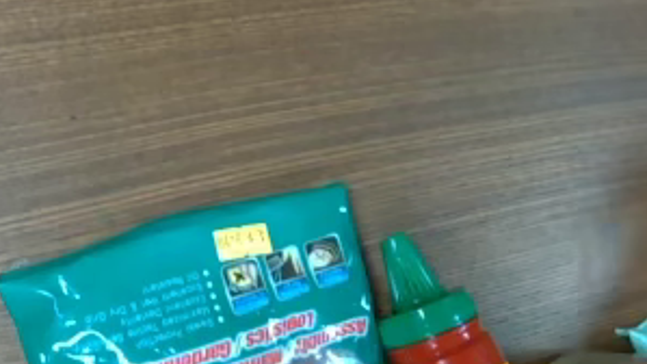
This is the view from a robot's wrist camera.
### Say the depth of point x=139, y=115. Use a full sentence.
The z-distance from the camera to point x=139, y=115 is 289 mm.

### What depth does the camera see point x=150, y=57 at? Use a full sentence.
The scene depth at point x=150, y=57 is 295 mm.

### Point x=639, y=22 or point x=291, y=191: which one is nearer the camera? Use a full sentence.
Between point x=639, y=22 and point x=291, y=191, the lens is nearest to point x=291, y=191.

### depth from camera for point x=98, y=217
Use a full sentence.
Point x=98, y=217 is at a depth of 278 mm.

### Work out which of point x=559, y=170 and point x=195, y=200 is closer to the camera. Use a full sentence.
Measured from the camera, the closer of point x=559, y=170 and point x=195, y=200 is point x=195, y=200.

